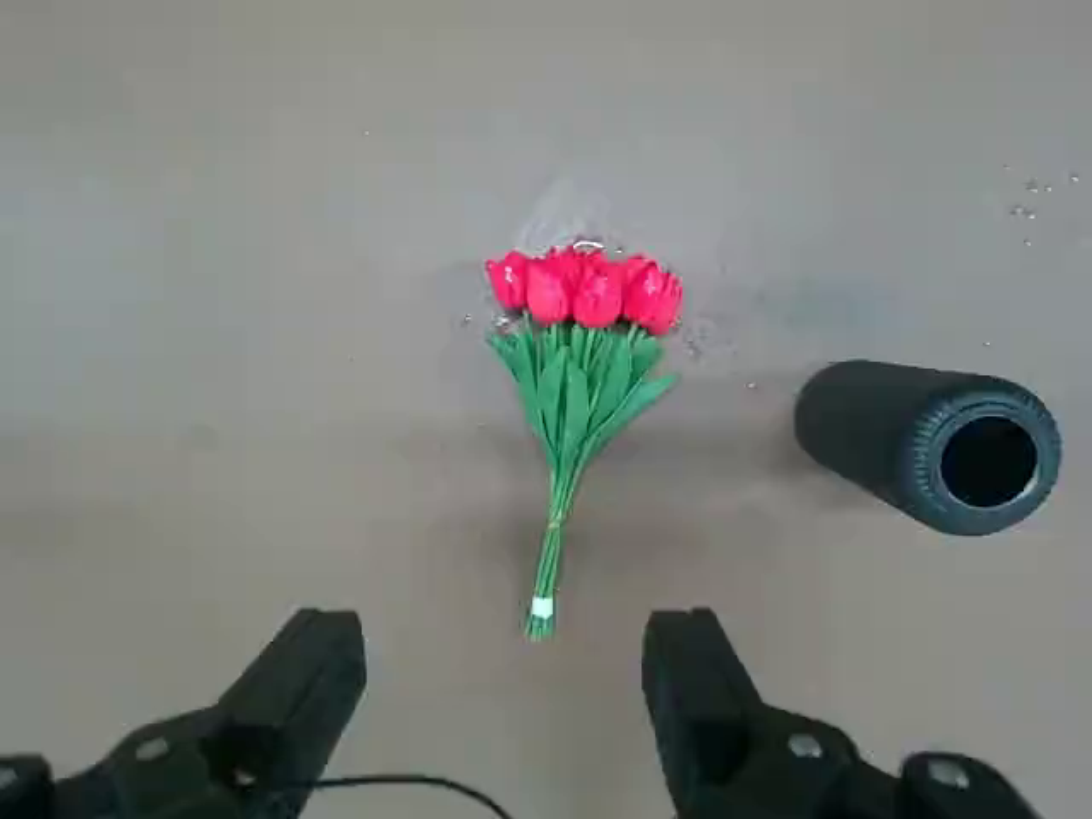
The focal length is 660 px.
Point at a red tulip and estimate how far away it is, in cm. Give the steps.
Pixel: (505, 272)
Edges: (507, 255), (507, 309)
Size in the image = 309 − 255 = 54 px
Real size ≈ 4.3 cm
Distance from the camera = focal length × real size ÷ size in the image = 660 × 4.3 ÷ 54 = 52.6 cm
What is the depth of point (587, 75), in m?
0.528
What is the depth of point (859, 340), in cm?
54.9
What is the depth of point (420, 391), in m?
0.568
